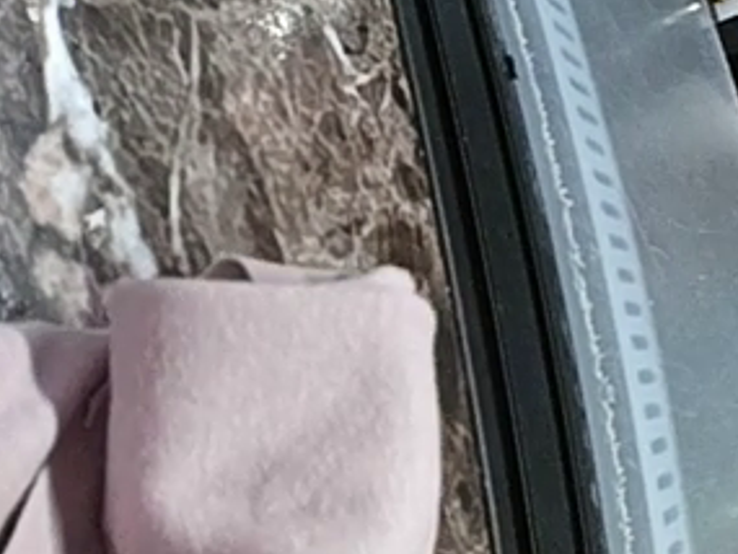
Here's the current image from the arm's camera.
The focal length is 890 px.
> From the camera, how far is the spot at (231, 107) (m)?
Roughly 0.145 metres
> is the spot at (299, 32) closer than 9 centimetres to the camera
Nope
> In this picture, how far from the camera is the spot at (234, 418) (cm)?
Roughly 8.7 centimetres
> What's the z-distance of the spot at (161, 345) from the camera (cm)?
Roughly 8.7 centimetres
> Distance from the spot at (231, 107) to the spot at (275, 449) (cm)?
Roughly 7.4 centimetres
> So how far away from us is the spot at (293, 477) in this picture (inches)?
Roughly 3.4 inches
